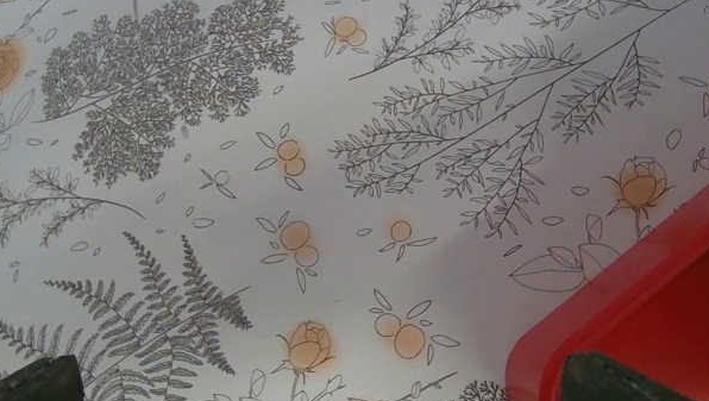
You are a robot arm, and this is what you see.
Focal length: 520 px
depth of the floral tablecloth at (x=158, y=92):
23.2 cm
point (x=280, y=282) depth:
20.8 cm
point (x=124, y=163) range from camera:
22.7 cm
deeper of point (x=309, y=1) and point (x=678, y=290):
Point (x=309, y=1)
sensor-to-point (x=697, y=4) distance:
21.4 cm
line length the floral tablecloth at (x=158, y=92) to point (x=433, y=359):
16.7 cm
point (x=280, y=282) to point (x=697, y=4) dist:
19.9 cm
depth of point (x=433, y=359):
19.6 cm
